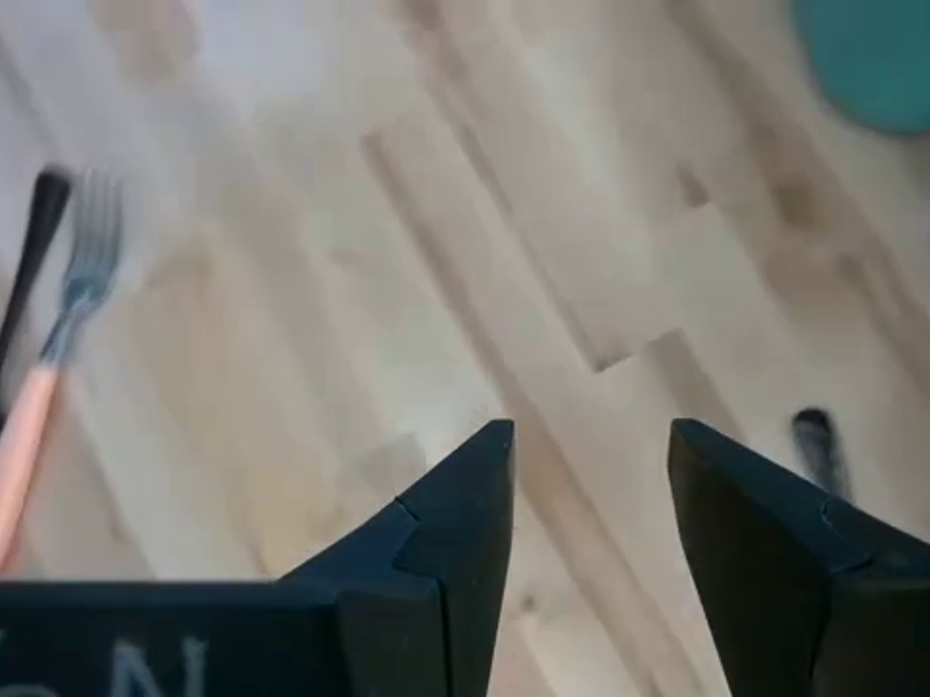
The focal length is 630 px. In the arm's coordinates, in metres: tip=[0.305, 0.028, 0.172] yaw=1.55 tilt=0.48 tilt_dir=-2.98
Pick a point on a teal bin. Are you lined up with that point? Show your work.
Teal bin: pixel (927, 64)
Spot straight below the gripper: (610, 431)
Error right in the picture ≈ 0.116 m
Error up in the picture ≈ 0.134 m
Picture right, in the arm's axes = (cos(yaw), sin(yaw)) = (cos(1.55), sin(1.55)) = (0.021, 1.000)
Picture up, in the arm's axes = (-sin(yaw), cos(yaw)) = (-1.000, 0.021)
Move = error right × picture right + error up × picture up = 0.116 × (0.021, 1.000) + 0.134 × (-1.000, 0.021) = (-0.132, 0.119) m
New position = tip + move = (0.305, 0.028) + (-0.132, 0.119) = (0.173, 0.147) m
Distance to move = √((-0.132)² + 0.119²) = 0.178 m
Lined up (within 0.02 m)? 0.178 ≥ 0.02, so no
